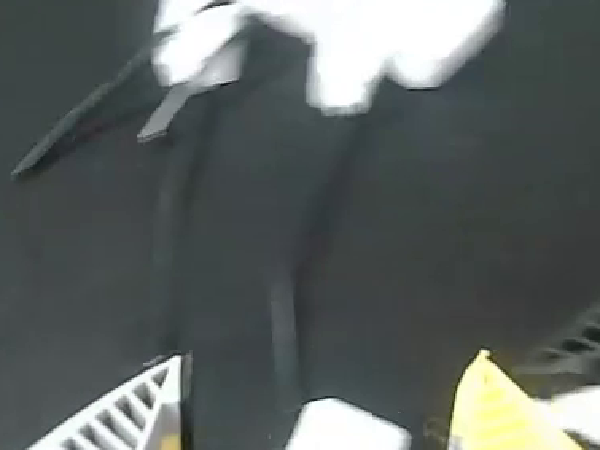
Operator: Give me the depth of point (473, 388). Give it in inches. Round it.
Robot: Close to 5 in.
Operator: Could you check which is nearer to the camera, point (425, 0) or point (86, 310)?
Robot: Point (86, 310) is nearer.
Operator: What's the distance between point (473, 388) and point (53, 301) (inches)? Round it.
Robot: Roughly 7 in.
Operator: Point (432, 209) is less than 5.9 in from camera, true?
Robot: No.
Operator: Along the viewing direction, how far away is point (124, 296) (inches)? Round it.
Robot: Maybe 10 in.
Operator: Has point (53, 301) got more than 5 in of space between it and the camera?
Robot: Yes.
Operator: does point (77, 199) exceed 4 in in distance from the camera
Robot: Yes.
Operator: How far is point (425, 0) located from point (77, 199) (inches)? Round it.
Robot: ~7 in
